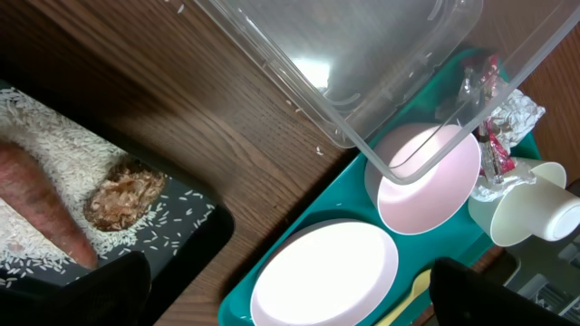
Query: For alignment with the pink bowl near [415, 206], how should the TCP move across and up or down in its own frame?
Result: 141 mm right, 117 mm down
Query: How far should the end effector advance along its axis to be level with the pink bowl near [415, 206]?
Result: 206 mm
